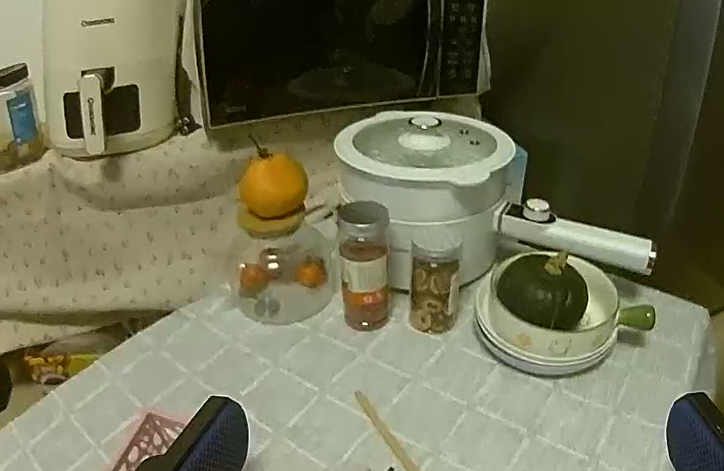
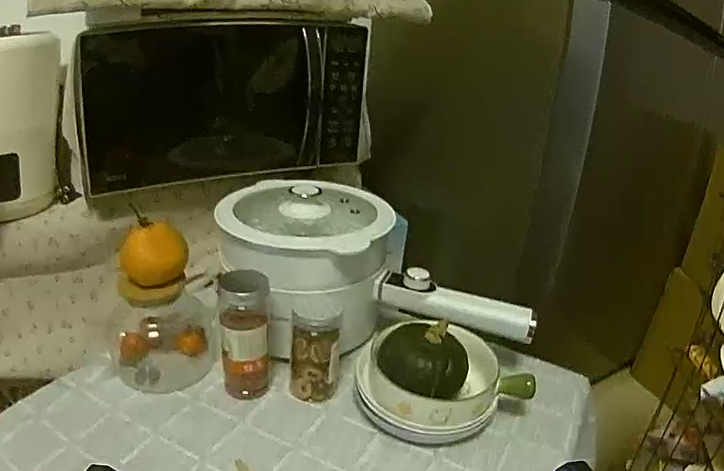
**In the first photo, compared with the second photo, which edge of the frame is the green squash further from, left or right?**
Left.

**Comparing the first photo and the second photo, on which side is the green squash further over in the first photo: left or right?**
Right.

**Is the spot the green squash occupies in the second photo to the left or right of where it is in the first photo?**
Left.

